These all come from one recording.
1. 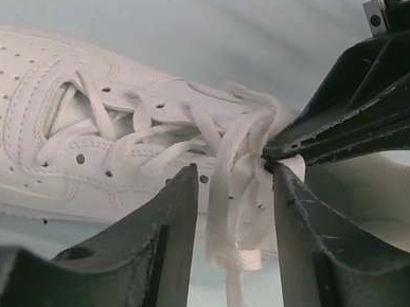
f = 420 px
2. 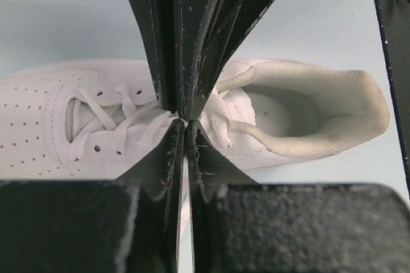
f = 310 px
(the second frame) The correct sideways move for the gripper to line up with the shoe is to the right.
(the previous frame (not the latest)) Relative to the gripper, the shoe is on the left.
